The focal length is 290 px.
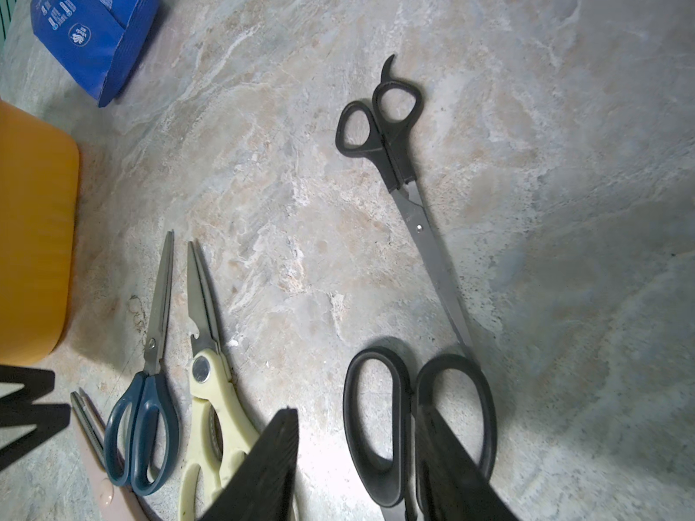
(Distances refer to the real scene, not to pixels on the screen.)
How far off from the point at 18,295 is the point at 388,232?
309mm

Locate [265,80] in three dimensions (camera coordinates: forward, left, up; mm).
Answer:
(207, 58, 119)

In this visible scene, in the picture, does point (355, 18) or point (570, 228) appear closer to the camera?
point (570, 228)

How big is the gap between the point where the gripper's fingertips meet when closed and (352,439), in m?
0.06

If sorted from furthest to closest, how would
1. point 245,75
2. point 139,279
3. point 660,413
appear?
point 139,279 → point 245,75 → point 660,413

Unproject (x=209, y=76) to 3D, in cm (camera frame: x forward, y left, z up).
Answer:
(23.3, 11.0, 13.7)

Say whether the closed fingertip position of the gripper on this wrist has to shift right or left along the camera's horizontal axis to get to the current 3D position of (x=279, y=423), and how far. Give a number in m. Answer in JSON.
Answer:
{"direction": "left", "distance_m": 0.021}

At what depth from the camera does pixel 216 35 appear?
237mm

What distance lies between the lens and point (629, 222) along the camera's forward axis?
0.12 meters

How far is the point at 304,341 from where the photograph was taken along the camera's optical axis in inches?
6.75

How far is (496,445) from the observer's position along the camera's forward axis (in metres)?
0.12

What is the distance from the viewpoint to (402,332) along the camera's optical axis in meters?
0.15

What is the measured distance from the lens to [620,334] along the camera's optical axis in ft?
0.38

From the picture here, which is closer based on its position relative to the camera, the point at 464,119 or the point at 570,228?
the point at 570,228

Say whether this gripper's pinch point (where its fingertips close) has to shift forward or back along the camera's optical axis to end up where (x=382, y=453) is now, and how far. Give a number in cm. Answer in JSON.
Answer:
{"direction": "forward", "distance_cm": 5.0}

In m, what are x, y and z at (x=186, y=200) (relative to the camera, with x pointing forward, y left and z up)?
(0.226, 0.123, 0.043)

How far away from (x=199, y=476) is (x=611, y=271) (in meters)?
0.25

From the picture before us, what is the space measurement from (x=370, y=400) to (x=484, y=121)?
0.472ft

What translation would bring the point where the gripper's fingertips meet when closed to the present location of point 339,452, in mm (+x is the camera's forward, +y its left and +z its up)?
(60, 6, -45)

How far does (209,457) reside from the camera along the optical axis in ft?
0.60

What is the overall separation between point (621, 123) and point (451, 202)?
74 millimetres

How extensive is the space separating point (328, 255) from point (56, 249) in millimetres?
276

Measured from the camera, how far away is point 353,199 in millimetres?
170

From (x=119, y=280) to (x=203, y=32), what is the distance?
20.7cm

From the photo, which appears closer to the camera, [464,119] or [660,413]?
[660,413]

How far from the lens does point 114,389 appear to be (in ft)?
0.77

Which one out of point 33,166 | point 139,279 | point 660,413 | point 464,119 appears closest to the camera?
point 660,413
